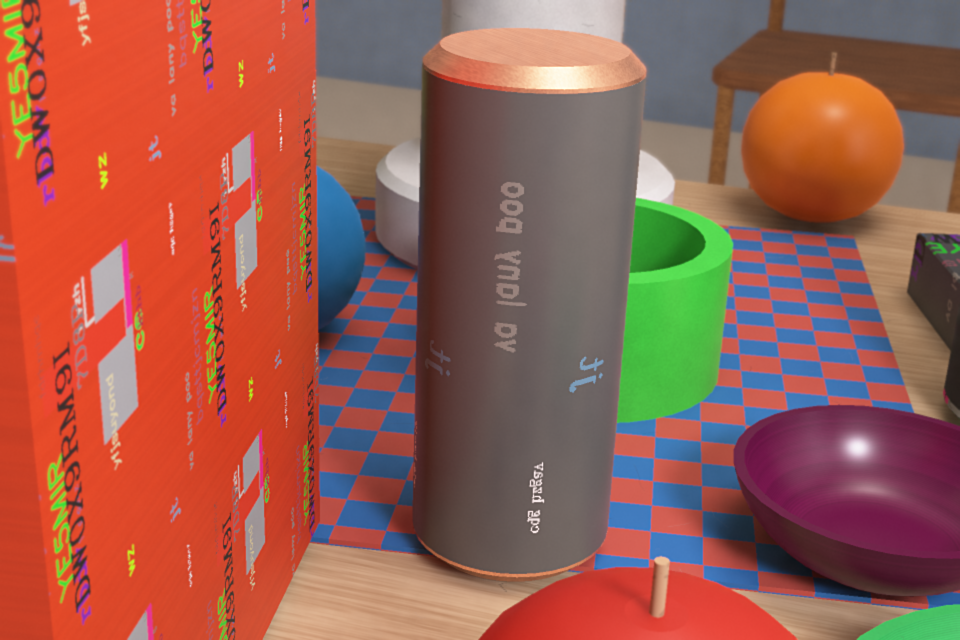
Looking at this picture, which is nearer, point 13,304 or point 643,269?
point 13,304

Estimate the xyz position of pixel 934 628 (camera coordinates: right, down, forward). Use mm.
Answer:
(101, 68, 302)

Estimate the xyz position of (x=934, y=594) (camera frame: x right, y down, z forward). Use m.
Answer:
(0.114, 0.069, 0.341)

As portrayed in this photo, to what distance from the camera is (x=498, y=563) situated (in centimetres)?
34.6

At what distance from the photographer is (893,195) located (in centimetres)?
315.5

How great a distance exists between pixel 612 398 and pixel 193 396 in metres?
0.123

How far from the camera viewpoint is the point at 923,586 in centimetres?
33.3

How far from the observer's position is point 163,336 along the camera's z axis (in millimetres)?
238

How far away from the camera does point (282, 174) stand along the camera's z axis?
1.002ft

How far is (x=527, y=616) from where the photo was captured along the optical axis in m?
0.234

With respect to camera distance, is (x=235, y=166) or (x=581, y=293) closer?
(x=235, y=166)

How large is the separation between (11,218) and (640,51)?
141.15 inches

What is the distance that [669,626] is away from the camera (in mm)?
224

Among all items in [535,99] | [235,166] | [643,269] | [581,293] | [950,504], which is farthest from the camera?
[643,269]

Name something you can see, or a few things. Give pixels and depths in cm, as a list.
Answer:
- bowl (859, 494): 39.1 cm

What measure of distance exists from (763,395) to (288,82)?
22.4cm

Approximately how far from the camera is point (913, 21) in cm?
336.7

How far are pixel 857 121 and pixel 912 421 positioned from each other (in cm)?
23.8
